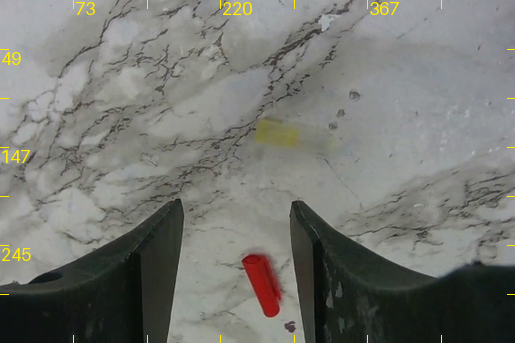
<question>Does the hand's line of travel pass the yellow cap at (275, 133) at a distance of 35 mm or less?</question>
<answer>Yes.</answer>
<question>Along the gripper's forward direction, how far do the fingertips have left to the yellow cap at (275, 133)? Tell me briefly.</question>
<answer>Roughly 53 mm ahead of the tips.</answer>
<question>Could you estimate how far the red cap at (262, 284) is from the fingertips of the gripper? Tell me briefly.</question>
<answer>My estimate: 84 mm.</answer>
